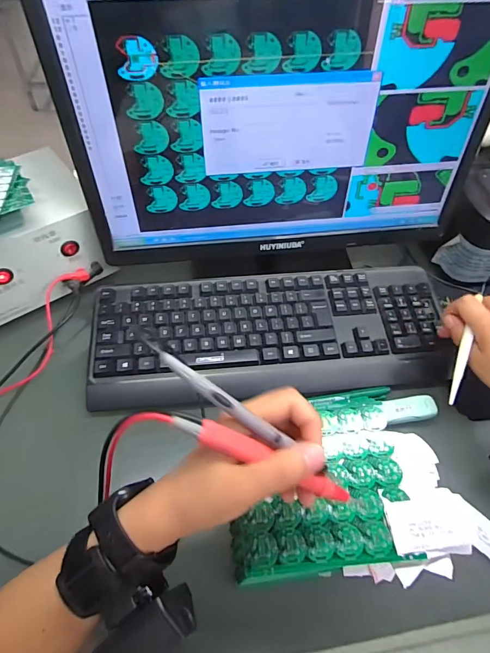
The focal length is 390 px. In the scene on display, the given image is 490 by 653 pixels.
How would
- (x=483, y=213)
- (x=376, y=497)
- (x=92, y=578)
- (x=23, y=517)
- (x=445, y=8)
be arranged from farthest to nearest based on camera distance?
1. (x=483, y=213)
2. (x=23, y=517)
3. (x=445, y=8)
4. (x=376, y=497)
5. (x=92, y=578)

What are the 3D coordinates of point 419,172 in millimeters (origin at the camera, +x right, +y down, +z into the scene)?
(203, -179, 454)

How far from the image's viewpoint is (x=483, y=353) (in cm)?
38.6

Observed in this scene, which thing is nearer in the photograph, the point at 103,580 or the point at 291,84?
the point at 103,580

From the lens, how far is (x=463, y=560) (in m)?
0.364

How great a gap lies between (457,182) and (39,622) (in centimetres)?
57.3

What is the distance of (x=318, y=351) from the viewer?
45.9cm

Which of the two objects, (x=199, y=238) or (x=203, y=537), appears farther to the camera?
(x=199, y=238)

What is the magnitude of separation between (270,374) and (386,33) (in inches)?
13.67

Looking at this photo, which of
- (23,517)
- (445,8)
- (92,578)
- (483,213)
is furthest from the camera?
(483,213)

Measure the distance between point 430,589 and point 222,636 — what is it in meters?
0.191

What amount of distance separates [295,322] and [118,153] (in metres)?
0.267

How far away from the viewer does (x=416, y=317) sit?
0.485m

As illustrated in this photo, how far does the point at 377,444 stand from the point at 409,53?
35.9cm

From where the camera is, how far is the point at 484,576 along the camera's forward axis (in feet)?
1.171

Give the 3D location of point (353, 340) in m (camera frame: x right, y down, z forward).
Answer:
(0.130, 0.017, 0.466)

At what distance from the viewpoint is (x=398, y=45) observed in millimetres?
360

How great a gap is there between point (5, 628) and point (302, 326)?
1.216ft

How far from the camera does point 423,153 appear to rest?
1.434ft

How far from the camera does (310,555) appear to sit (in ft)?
0.911

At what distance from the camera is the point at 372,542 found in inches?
10.95

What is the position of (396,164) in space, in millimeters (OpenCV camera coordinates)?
(172, -184, 444)

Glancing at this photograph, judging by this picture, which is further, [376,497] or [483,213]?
[483,213]
